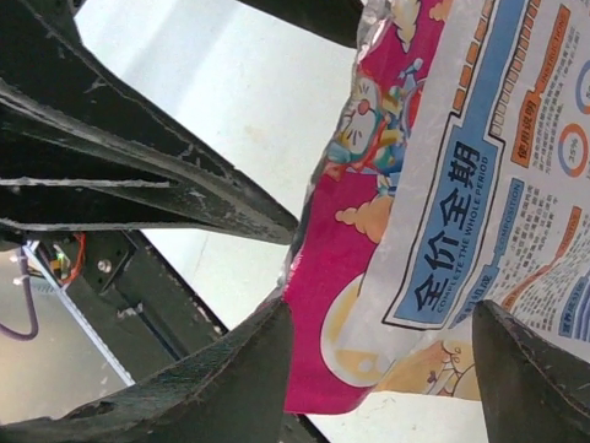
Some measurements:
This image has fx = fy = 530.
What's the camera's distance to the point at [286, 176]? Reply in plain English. The depth at the point at [286, 176] is 0.525 m.
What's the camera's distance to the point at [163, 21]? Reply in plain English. The depth at the point at [163, 21] is 0.611 m.
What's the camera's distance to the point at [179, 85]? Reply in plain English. The depth at the point at [179, 85] is 0.595 m.
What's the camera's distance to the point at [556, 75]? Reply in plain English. The depth at the point at [556, 75] is 0.211 m.
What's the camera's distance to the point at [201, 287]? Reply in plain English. The depth at the point at [201, 287] is 0.567 m.
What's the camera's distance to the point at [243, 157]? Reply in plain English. The depth at the point at [243, 157] is 0.550 m.
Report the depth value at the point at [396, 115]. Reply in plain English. The z-distance from the camera to the point at [396, 115] is 0.171 m.
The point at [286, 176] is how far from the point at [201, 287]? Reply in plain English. A straight line from the point at [201, 287] to the point at [286, 176] would be 0.149 m long.
